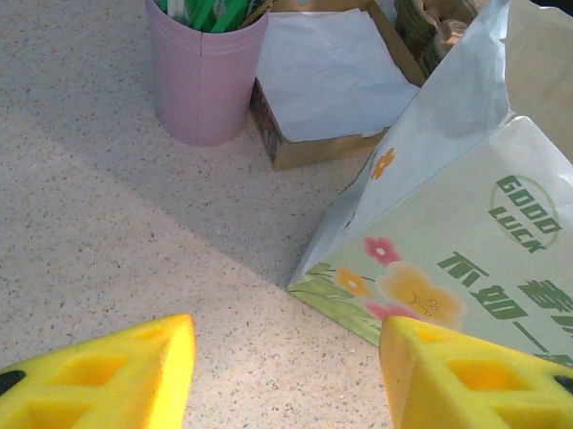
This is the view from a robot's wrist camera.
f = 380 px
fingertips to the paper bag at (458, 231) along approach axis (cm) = 8
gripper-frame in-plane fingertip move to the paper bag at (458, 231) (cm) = right: 8, down: 2
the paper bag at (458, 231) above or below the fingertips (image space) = above
